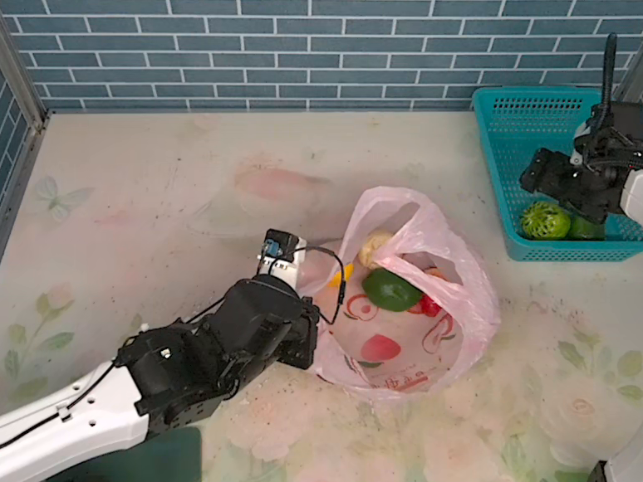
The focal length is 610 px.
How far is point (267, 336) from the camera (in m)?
0.562
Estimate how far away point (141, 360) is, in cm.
53.5
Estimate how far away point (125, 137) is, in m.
1.210
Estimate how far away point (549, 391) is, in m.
0.888
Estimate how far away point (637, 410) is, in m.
0.869
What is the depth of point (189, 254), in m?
1.043
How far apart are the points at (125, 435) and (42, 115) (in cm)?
91.6
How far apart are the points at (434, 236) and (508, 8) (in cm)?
54.2
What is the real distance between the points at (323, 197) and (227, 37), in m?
0.347
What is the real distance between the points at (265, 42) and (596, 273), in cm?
70.5
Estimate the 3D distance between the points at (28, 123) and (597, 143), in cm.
106.5
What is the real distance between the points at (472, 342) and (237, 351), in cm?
33.4
